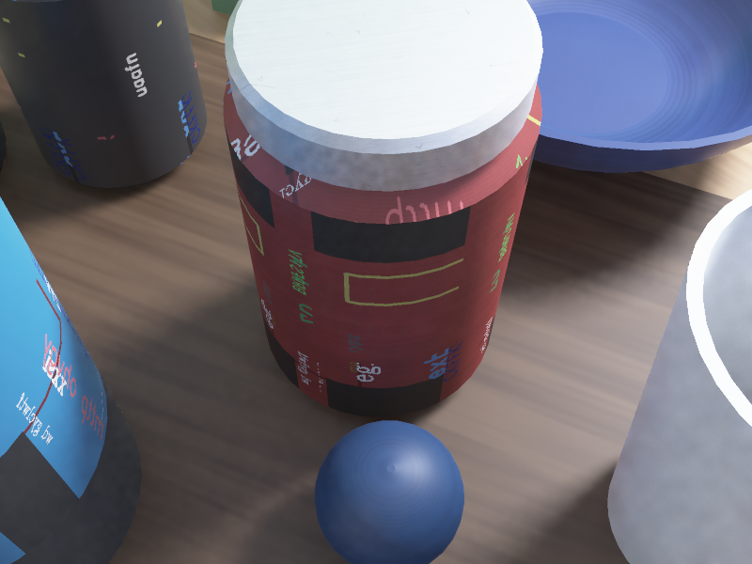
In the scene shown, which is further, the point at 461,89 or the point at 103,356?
the point at 103,356

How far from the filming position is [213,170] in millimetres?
315

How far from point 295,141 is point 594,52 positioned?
0.718ft

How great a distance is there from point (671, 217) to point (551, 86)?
0.238 feet

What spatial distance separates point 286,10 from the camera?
0.181 metres

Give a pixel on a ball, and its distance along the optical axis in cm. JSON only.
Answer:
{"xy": [389, 495], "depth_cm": 20.7}

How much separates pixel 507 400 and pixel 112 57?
0.160 metres

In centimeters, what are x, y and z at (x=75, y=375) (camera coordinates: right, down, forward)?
(-6.8, 2.1, 19.3)

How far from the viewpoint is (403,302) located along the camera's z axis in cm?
20.1

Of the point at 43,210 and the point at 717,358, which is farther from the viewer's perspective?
the point at 43,210

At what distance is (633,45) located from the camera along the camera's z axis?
1.144 ft

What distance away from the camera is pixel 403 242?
181 millimetres

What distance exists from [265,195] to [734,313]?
0.115m

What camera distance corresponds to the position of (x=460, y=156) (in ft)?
0.550

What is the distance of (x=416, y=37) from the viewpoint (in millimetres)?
177

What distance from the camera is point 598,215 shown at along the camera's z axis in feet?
1.000

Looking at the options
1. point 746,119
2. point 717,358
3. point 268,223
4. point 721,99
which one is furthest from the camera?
point 721,99

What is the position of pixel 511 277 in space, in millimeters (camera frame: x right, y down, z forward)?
(46, -1, 290)
